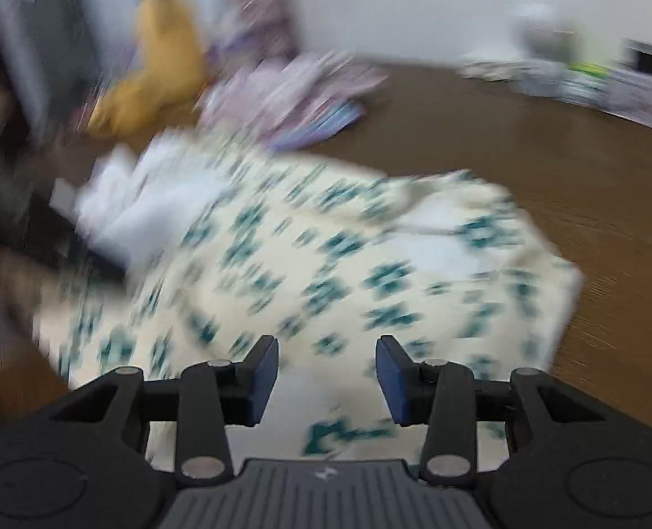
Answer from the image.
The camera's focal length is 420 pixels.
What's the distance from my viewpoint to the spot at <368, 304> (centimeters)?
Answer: 25.3 centimeters
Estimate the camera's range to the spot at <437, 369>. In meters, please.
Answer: 0.099 meters
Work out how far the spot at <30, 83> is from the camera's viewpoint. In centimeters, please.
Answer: 300.9 centimeters
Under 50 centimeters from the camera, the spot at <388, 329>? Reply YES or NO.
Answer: YES
